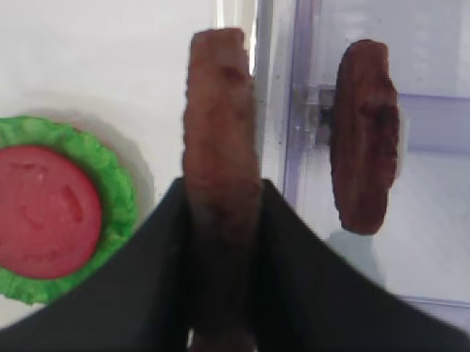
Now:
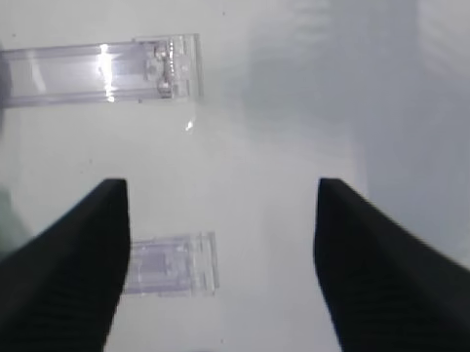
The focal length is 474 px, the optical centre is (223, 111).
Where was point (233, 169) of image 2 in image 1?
out of view
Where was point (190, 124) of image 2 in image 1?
out of view
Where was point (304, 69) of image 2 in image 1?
out of view
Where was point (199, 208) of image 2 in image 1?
out of view
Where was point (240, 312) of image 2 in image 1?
out of view
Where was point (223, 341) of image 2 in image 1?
out of view
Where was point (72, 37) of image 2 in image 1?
out of view
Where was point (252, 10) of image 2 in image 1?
out of view
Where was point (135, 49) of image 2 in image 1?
out of view
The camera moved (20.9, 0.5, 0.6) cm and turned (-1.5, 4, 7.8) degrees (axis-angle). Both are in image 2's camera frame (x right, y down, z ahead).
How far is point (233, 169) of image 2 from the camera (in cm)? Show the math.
Same point in image 1: out of view, so can't triangulate
Estimated depth: about 28.8 cm
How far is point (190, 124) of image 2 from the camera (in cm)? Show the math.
Same point in image 1: out of view, so can't triangulate
Estimated depth: about 28.3 cm
